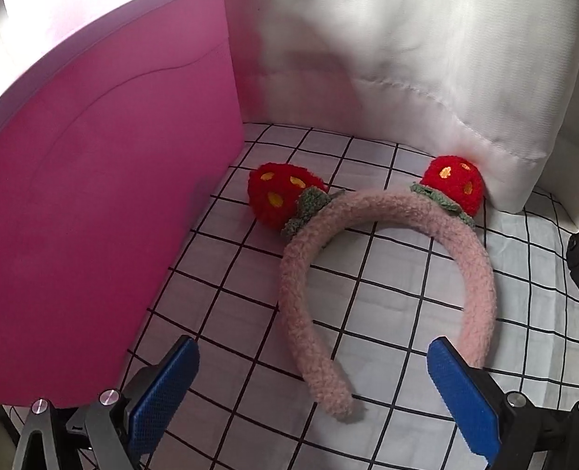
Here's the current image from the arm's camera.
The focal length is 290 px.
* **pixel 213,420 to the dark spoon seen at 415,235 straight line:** not in frame
* **tabletop (x, y):** 383,435
* **pixel of the fuzzy pink headband:** 392,206
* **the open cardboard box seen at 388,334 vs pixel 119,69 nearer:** no open cardboard box visible
